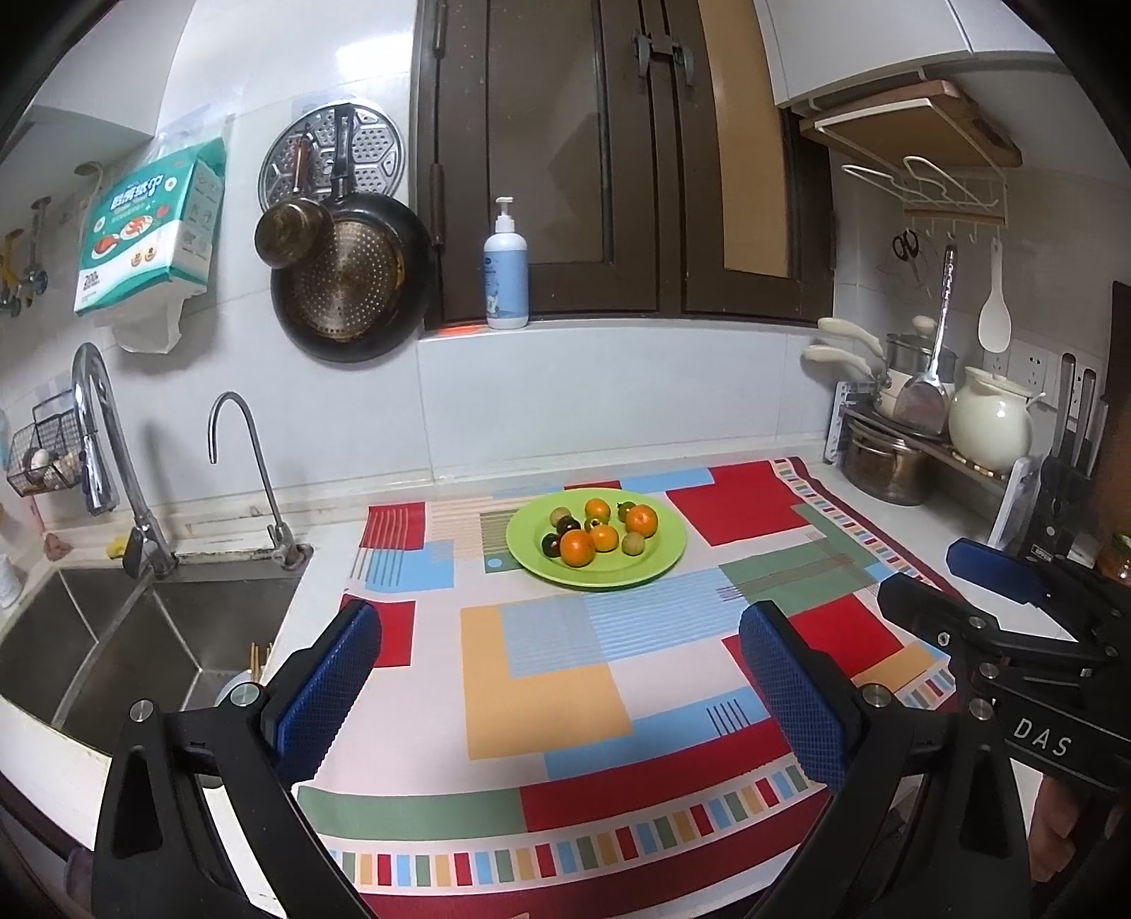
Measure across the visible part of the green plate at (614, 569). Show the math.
True span ≈ 21.7 cm
Edges: (506, 538), (686, 538)
Span in pixels = 686 - 506 = 180 px
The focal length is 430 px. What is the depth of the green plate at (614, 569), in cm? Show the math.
Distance from the camera = focal length × true span / span in pixels = 430 × 21.7 / 180 = 51.8 cm
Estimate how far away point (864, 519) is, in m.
0.551
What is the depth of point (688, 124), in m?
0.512
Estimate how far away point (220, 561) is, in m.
0.508
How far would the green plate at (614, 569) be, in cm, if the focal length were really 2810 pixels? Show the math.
Distance from the camera = focal length × true span / span in pixels = 2810 × 21.7 / 180 = 338.8 cm
